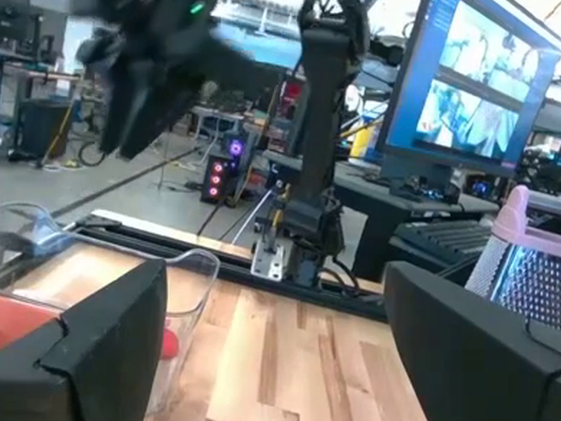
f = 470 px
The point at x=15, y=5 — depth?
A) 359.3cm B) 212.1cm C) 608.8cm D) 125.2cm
A
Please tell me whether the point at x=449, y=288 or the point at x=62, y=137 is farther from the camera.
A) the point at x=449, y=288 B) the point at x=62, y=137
B
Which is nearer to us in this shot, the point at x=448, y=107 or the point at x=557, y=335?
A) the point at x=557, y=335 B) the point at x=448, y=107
A
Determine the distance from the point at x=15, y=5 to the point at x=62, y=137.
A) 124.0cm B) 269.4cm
A
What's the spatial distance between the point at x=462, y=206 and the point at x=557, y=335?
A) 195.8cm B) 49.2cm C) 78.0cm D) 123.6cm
D
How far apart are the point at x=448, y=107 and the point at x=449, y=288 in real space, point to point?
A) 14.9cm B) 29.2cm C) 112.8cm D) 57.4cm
C
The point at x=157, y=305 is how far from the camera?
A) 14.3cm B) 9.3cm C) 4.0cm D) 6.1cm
B
